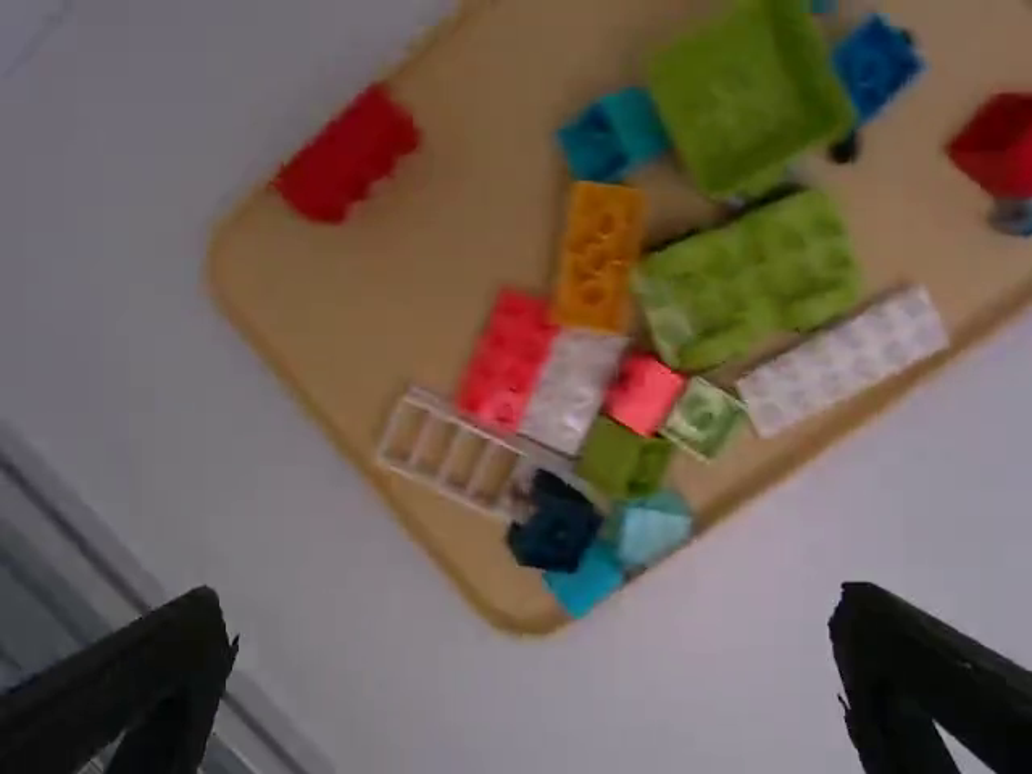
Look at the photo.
distance the orange brick at (x=597, y=255) to the red brick at (x=347, y=152)	0.118 m
the red brick at (x=347, y=152) breadth	0.031 m
length estimate for the red brick at (x=347, y=152)	0.067 m
the long white brick at (x=842, y=360) real-world length	0.099 m
width of the orange brick at (x=597, y=255) in scene	0.033 m
the long white brick at (x=842, y=360) depth (from camera)	0.297 m
approx. length of the orange brick at (x=597, y=255)	0.064 m
